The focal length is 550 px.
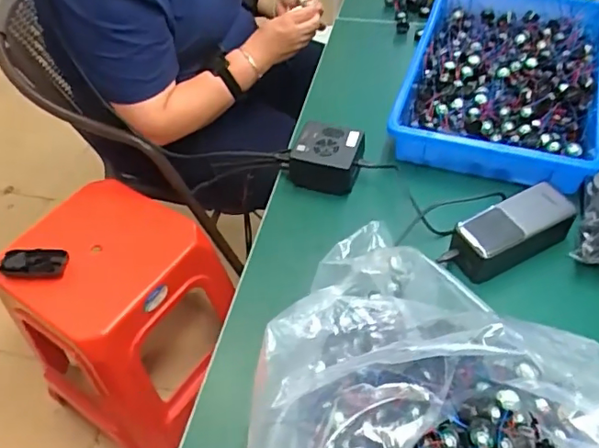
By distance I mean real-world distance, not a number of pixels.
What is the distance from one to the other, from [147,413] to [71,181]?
966 millimetres

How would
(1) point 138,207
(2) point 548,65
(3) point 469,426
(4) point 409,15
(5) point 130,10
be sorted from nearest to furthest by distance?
1. (3) point 469,426
2. (2) point 548,65
3. (5) point 130,10
4. (4) point 409,15
5. (1) point 138,207

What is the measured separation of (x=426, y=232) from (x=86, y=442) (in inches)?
39.56

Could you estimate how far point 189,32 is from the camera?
991mm

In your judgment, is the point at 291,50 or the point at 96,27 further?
the point at 291,50

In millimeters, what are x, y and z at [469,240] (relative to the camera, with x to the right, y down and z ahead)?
(172, 16, 557)

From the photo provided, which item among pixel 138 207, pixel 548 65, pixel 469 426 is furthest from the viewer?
pixel 138 207

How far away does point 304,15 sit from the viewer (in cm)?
97.2

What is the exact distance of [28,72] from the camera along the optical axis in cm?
118.7

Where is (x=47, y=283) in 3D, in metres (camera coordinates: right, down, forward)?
(-0.439, 0.103, 0.956)

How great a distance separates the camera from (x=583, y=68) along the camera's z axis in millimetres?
711

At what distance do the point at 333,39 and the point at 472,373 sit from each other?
0.68 metres

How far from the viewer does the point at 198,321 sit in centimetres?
141.7

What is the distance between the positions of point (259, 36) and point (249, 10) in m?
0.26

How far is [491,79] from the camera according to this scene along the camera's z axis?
747mm

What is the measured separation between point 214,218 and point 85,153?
2.797 ft

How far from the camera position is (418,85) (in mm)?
754

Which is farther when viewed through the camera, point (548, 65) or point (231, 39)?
point (231, 39)

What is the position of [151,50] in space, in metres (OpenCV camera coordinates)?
(-0.239, -0.279, 0.886)

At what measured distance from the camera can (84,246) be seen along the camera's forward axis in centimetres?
99.1

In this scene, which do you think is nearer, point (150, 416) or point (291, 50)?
point (291, 50)

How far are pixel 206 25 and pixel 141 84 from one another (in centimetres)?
20.1

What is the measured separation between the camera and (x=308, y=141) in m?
0.67
